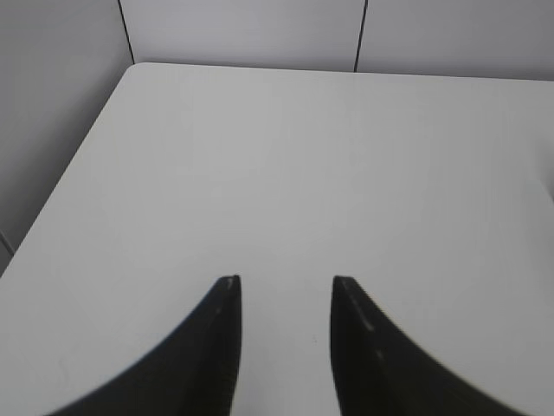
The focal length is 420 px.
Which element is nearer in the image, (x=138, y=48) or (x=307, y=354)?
(x=307, y=354)

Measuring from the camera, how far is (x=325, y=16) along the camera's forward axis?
0.67 m

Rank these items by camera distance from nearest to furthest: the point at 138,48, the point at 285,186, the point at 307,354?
1. the point at 307,354
2. the point at 285,186
3. the point at 138,48

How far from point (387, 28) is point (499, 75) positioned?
21.8 centimetres

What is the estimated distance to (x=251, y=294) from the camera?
0.41m

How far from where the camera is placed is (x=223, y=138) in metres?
0.58

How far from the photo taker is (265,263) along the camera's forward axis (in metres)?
0.43

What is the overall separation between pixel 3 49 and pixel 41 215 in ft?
0.58

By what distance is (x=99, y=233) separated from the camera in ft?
1.49

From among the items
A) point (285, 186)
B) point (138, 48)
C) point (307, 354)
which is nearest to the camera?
point (307, 354)

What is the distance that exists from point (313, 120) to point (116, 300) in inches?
14.20

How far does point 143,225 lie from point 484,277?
357 millimetres

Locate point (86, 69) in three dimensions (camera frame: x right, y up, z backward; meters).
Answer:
(-0.266, 0.173, -0.599)

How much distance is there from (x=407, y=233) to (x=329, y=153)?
154mm

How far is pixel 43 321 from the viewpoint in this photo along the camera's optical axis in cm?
38.2

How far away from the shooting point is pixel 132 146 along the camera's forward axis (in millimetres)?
562

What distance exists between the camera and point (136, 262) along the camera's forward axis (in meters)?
0.43

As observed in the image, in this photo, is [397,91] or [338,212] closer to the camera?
[338,212]

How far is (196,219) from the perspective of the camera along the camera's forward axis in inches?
18.57

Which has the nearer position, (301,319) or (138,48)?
(301,319)

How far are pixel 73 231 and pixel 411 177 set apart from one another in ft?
1.30

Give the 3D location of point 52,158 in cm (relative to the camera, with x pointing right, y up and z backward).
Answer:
(-28.7, 4.6, -54.9)

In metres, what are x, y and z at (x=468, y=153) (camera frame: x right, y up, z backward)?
(0.255, 0.053, -0.570)
